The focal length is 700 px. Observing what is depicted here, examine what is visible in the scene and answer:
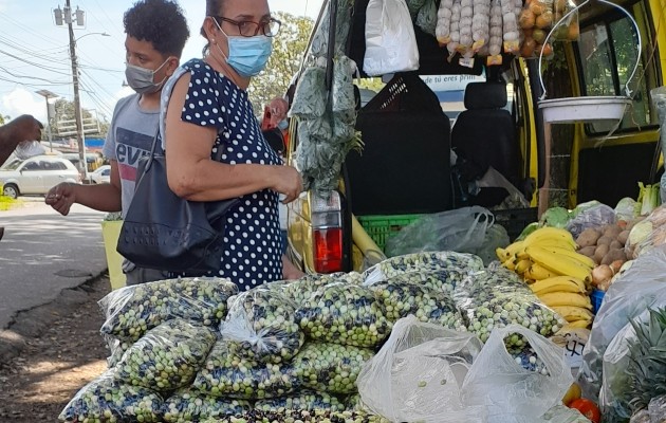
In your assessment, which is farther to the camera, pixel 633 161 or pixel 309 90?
pixel 633 161

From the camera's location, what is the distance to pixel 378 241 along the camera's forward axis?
15.6ft

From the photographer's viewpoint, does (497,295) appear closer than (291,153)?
Yes

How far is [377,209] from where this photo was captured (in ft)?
16.7

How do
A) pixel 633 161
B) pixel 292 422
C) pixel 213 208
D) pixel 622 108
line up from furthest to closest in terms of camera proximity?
1. pixel 633 161
2. pixel 622 108
3. pixel 213 208
4. pixel 292 422

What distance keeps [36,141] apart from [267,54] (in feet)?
6.55

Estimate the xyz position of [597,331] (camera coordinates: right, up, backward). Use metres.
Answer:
(0.93, -0.42, -2.48)

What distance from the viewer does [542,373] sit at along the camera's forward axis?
186 centimetres

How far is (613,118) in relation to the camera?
375 cm

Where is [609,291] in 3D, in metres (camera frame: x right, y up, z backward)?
(1.01, -0.29, -2.57)

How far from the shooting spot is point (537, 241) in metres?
3.64

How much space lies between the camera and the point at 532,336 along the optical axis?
1.87 metres

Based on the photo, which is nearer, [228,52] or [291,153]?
[228,52]

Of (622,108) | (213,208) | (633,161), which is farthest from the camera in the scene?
(633,161)

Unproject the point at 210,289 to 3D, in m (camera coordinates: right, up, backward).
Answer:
(-0.38, -0.24, -2.16)

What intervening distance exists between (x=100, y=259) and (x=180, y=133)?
9.71 metres

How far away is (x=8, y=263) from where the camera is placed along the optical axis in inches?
417

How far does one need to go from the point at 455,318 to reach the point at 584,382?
783 millimetres

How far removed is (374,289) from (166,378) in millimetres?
635

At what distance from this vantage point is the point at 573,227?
167 inches

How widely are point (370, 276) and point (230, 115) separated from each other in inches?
30.8

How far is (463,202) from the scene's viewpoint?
18.2 feet

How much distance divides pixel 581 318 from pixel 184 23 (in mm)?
2363
